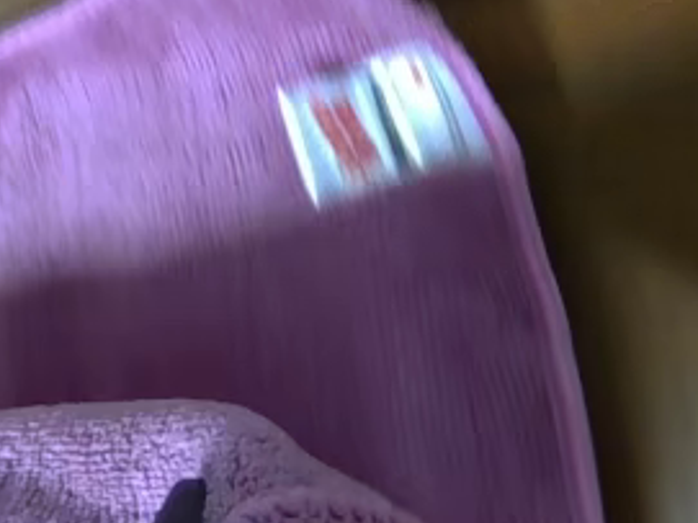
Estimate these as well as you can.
### How far is the spot at pixel <542, 45> from where the picture was taken?
Options: 329 mm | 708 mm | 153 mm
153 mm

### Need depth of the spot at pixel <490, 150> from the camera.
Options: 155 mm | 100 mm | 239 mm | 65 mm
155 mm

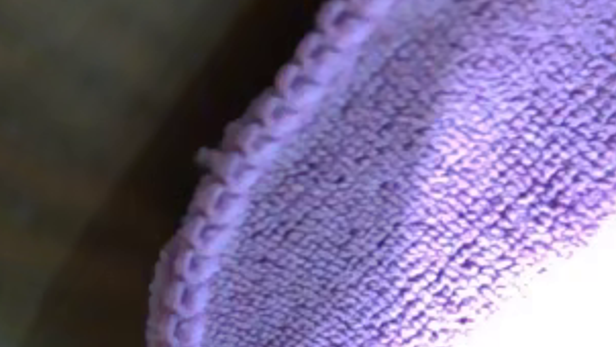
### How far is the spot at pixel <486, 160> from where the picture was taken?
Options: 93 mm | 162 mm | 284 mm
93 mm

### Need depth of the spot at pixel <498, 245> from the camera.
Options: 204 mm | 102 mm
102 mm

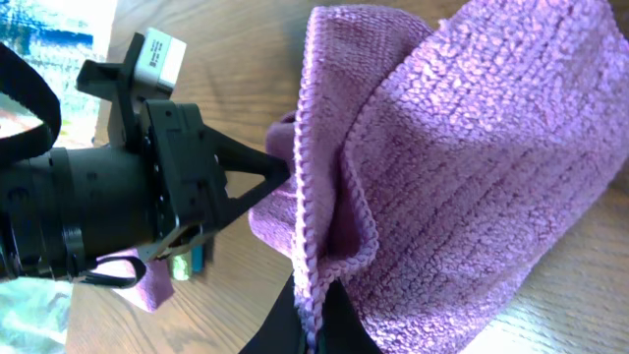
### How far is the spot at pixel <127, 306> from where the picture was taken?
Options: 485 mm | 828 mm
485 mm

### Need depth of the spot at pixel <281, 210> from the camera.
Options: 233 mm | 153 mm
233 mm

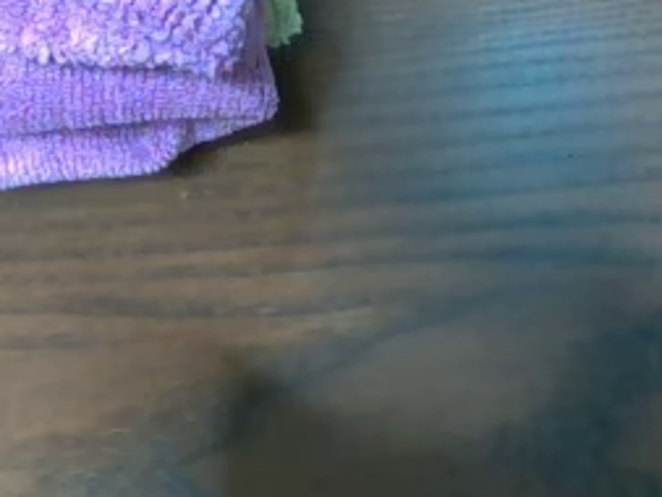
### How far is the spot at pixel <357, 346> from where the picture was taken?
Options: 87 mm | 407 mm | 188 mm | 878 mm
188 mm

### Need depth of the spot at pixel <569, 317> from the camera.
Options: 184 mm | 1864 mm | 399 mm | 862 mm
184 mm

